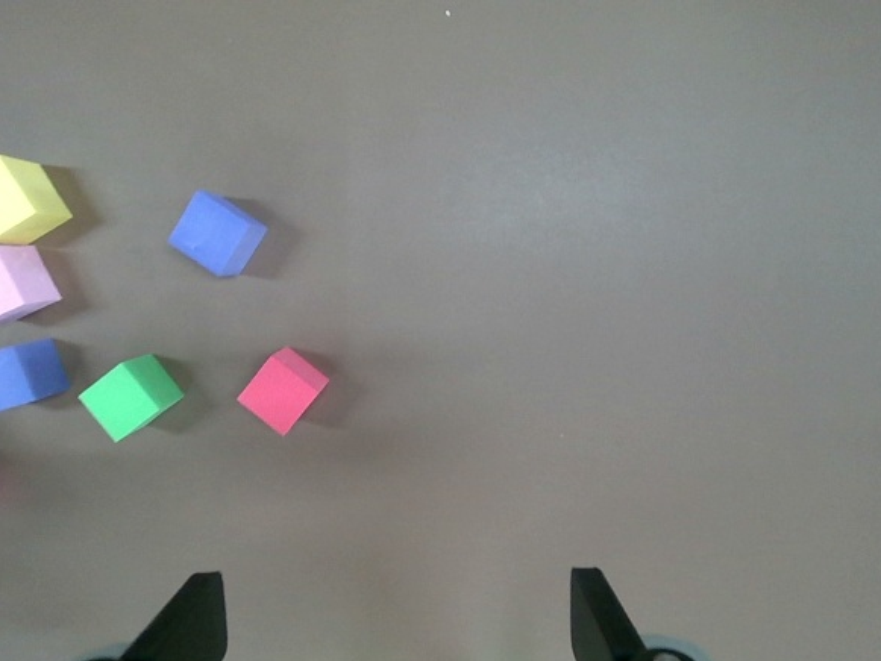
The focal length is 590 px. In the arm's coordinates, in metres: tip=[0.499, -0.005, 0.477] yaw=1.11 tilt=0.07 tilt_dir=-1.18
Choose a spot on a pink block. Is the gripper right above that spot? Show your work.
Pink block: at (287, 385)
Spot straight below the gripper: (442, 347)
Error right in the image ≈ -0.153 m
Error up in the image ≈ -0.028 m
Image right, in the arm's axes = (cos(yaw), sin(yaw)) = (cos(1.11), sin(1.11)) = (0.445, 0.896)
Image up, in the arm's axes = (-sin(yaw), cos(yaw)) = (-0.896, 0.445)
Move = error right × image right + error up × image up = -0.153 × (0.445, 0.896) + (-0.028) × (-0.896, 0.445) = (-0.043, -0.150) m
New position = tip + move = (0.499, -0.005) + (-0.043, -0.150) = (0.456, -0.155) m
Distance to move = √((-0.043)² + (-0.150)²) = 0.156 m
Lined up (within 0.02 m)? 0.156 ≥ 0.02, so no
